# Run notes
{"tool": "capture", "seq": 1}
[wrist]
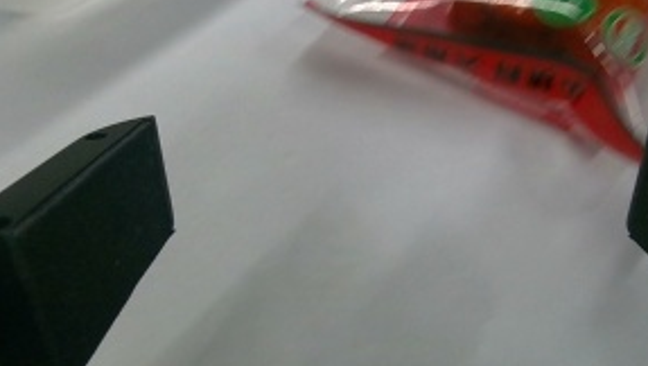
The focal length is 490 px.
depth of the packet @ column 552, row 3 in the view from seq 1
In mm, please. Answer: 128 millimetres
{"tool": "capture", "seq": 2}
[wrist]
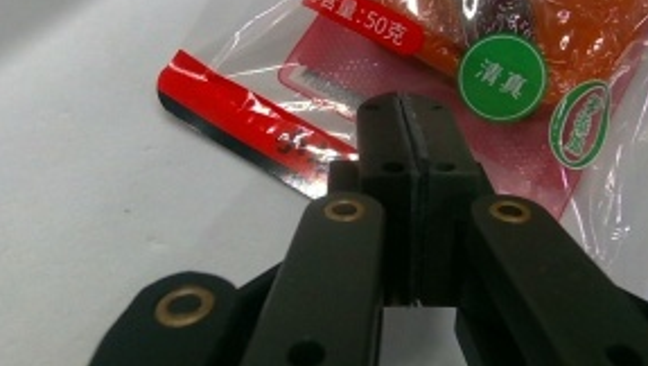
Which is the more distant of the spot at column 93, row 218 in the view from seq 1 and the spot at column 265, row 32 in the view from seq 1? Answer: the spot at column 265, row 32 in the view from seq 1
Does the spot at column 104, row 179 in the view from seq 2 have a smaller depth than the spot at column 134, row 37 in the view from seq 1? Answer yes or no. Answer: yes
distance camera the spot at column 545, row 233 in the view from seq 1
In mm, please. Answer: 127 millimetres
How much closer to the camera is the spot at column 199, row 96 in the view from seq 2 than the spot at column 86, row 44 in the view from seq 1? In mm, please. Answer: 56 millimetres
